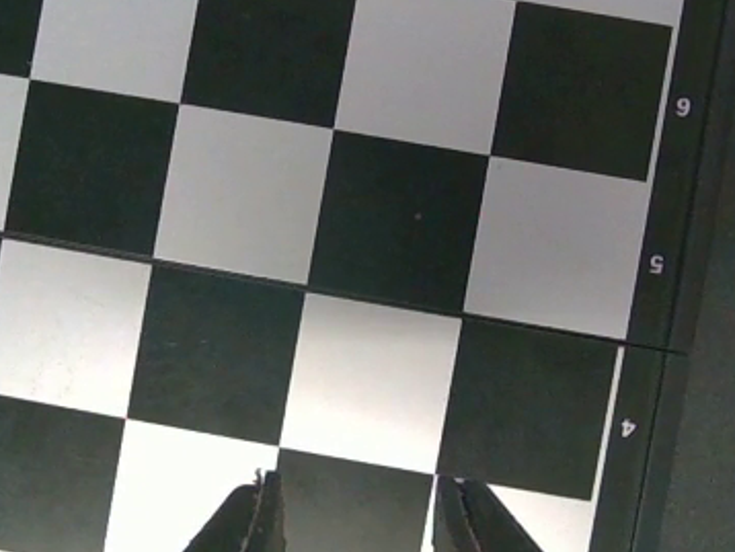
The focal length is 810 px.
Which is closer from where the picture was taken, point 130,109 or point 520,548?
point 520,548

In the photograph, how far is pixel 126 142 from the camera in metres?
0.16

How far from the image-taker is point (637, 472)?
0.533ft

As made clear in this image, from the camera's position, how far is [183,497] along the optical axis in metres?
0.16

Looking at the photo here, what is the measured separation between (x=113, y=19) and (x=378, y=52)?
0.177 ft

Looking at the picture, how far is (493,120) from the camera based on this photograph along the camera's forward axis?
159 mm

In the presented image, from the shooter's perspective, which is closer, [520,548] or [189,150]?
[520,548]

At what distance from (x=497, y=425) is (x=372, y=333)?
31 millimetres

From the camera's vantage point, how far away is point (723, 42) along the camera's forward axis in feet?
0.52

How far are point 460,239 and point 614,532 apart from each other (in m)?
0.07

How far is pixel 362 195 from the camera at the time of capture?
0.523 feet

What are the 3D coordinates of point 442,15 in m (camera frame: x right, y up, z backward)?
(0.015, 0.052, -0.158)

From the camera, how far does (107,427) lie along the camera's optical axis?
161mm

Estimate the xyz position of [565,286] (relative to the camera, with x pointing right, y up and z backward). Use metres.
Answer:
(0.039, -0.002, -0.160)

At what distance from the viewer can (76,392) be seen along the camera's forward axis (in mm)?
160

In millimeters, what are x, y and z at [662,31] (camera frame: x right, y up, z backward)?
(58, 48, -159)

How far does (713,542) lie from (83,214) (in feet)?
0.49

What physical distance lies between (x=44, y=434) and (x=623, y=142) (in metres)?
0.13

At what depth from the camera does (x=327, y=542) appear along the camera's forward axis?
6.36 inches

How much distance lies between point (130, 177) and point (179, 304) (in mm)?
27
